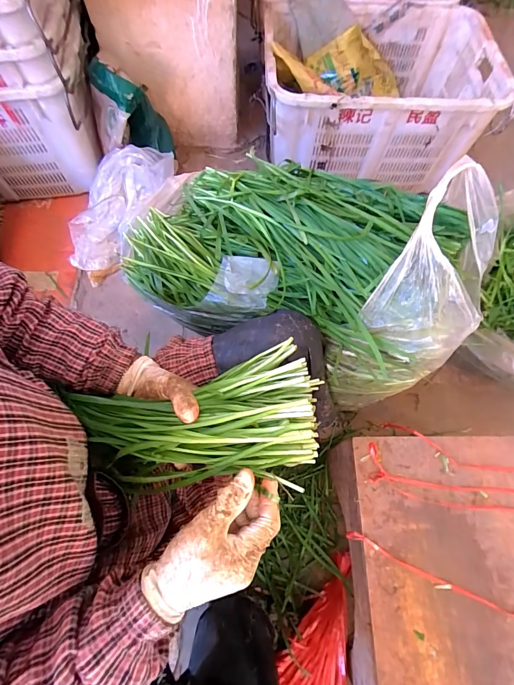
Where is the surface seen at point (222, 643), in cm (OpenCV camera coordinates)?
(-5.5, 47.5, 54.7)

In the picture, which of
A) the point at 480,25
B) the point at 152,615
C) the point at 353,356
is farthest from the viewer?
the point at 480,25

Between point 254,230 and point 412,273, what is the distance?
0.259m

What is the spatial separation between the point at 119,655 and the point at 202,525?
4.58 inches

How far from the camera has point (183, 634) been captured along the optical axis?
0.741m

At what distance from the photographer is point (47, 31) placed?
2.395 feet

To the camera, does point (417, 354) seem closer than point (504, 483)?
Yes

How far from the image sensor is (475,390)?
3.198 ft

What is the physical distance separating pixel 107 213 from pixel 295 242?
740 millimetres

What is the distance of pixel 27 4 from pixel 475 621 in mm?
1367

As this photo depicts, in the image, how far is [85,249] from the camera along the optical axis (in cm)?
100.9

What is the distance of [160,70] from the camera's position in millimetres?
1048

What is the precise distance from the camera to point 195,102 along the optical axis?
45.06 inches

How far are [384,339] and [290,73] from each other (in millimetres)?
935

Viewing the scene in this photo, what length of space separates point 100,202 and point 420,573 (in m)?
1.159

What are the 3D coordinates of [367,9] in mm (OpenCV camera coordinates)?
(354, -1064, 1106)

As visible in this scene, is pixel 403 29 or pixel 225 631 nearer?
pixel 225 631

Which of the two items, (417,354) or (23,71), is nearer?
(417,354)

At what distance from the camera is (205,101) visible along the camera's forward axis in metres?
1.143

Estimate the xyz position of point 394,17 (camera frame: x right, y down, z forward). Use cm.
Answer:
(44.8, -105.4, 112.4)

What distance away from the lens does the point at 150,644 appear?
1.002 feet

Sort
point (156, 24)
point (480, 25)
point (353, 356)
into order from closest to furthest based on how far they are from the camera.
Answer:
point (353, 356), point (156, 24), point (480, 25)

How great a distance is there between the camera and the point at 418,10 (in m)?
1.118
